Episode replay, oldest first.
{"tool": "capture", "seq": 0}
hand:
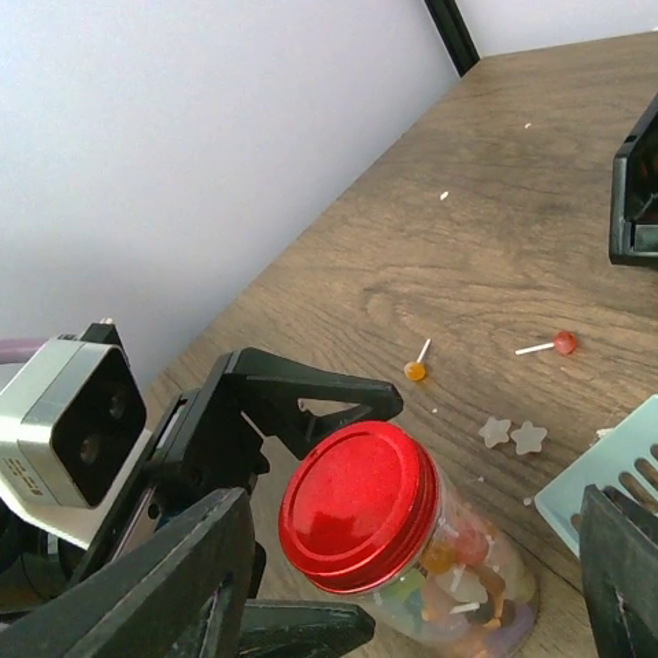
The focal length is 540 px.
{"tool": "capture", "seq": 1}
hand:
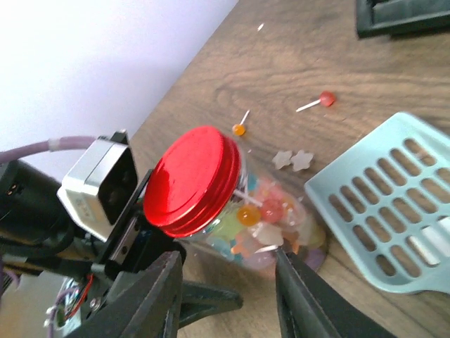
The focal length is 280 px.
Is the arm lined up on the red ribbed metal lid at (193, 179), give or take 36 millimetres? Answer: yes
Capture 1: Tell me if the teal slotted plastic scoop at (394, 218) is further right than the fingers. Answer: yes
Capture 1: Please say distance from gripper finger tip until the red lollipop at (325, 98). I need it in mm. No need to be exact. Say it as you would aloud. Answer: two hundred twenty-four millimetres
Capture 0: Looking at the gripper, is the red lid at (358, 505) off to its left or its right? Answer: left
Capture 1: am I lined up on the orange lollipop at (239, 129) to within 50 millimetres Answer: yes
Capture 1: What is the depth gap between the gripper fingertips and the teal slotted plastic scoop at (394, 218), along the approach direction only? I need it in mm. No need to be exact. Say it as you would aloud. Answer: eighty millimetres
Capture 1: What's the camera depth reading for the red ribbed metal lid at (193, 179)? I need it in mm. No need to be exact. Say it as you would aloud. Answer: one hundred thirty-nine millimetres
